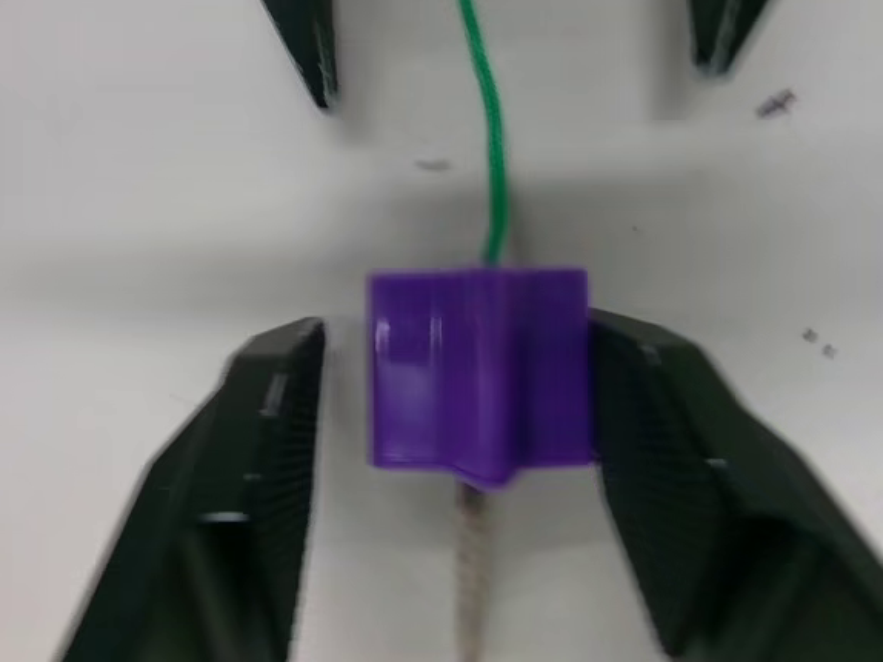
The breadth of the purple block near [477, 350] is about 3.2 cm.
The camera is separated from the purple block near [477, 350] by 8.6 cm.
